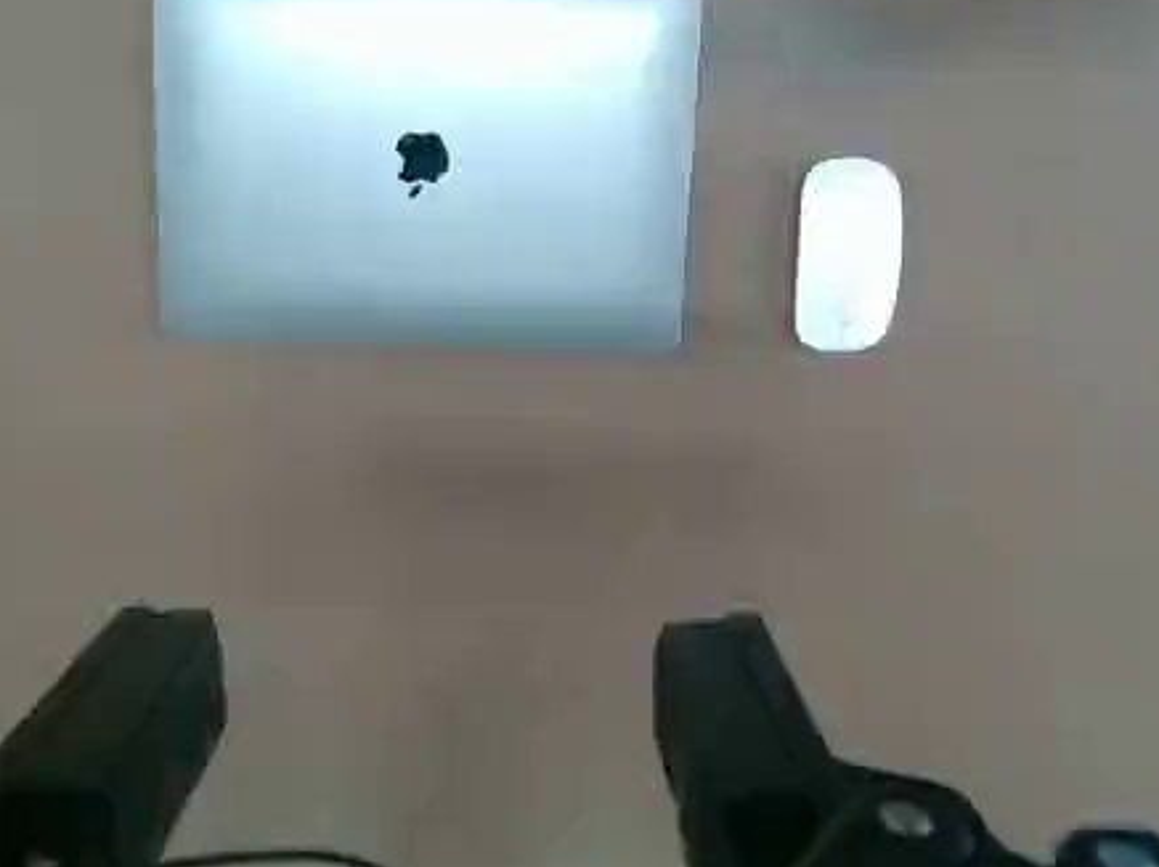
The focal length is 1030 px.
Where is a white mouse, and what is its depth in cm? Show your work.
Location: (850, 205)
Edge pixels: (848, 157), (848, 351)
Size in pixels = 351 − 157 = 194 px
True size ≈ 11.3 cm
Distance = focal length × true size / size in pixels = 1030 × 11.3 / 194 = 60.0 cm
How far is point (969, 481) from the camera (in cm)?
62.5
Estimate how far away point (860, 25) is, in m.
0.577
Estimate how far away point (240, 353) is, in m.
0.612
